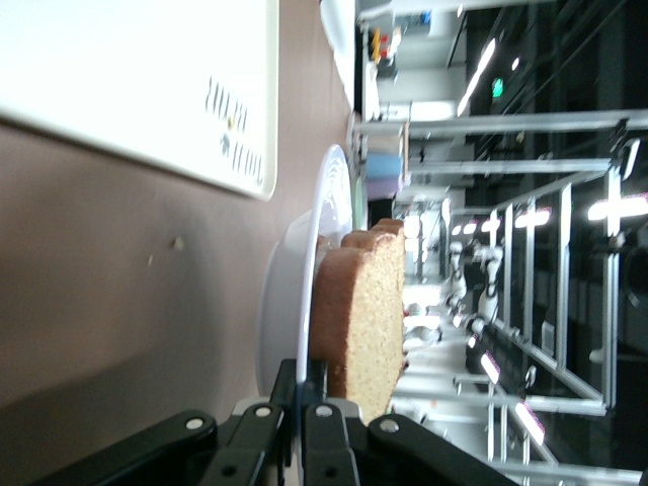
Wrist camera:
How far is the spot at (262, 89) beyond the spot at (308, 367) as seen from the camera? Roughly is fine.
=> roughly 28 centimetres
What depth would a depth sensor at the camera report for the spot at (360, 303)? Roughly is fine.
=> roughly 17 centimetres
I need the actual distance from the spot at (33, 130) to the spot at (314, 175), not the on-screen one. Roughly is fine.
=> roughly 57 centimetres
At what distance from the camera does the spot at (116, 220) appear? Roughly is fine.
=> roughly 21 centimetres
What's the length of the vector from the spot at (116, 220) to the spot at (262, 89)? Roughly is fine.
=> roughly 28 centimetres
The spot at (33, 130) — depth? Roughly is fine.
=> roughly 16 centimetres
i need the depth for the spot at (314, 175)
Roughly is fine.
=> roughly 72 centimetres
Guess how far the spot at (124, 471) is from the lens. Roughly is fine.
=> roughly 9 centimetres
